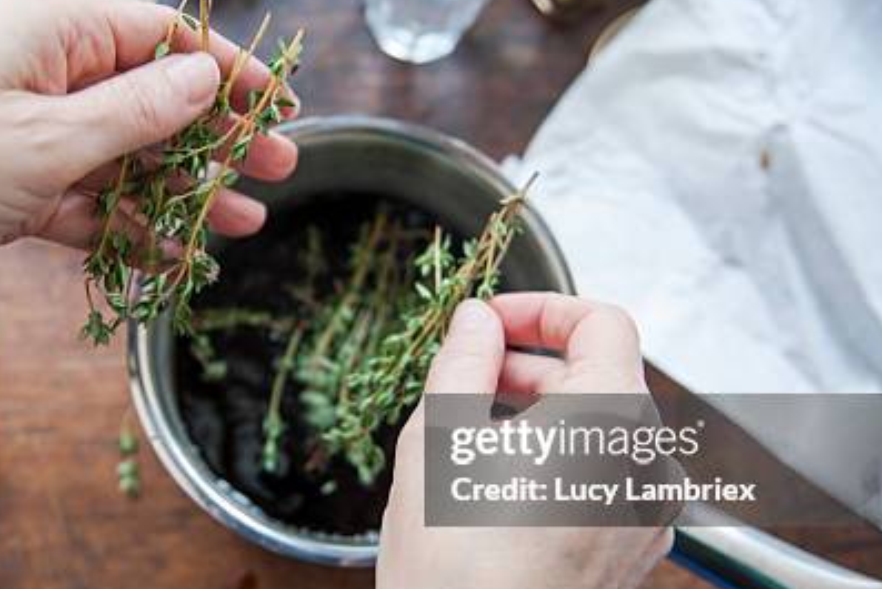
Prompt: Is the bunch of thyme at (181,183) located more distant from the camera compared to the spot at pixel (45,452)?
a) No b) Yes
Response: a)

Prompt: Need depth of the metal cooking pot at (540,263) from the camera.
a) 18 inches b) 84 inches c) 181 inches d) 39 inches
Response: a)

Prompt: Range to the stainless steel rim?
a) 9 inches b) 3 inches c) 18 inches d) 5 inches
Response: c)

